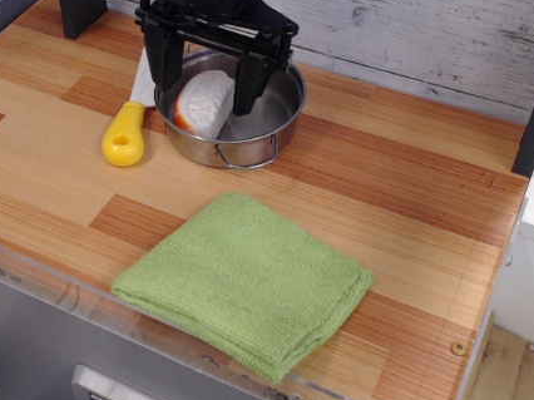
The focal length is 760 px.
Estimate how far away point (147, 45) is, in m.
0.470
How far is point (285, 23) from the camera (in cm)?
43.8
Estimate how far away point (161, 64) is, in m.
0.476
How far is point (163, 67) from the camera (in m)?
0.477
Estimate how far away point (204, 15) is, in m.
0.437
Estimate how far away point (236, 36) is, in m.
0.455
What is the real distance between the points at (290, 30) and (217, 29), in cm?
4.9
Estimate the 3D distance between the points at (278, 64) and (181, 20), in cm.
6.7
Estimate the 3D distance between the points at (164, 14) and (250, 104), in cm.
7.5
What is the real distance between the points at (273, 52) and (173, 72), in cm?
7.9
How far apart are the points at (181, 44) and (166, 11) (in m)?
0.036
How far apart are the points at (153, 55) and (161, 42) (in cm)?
1.3
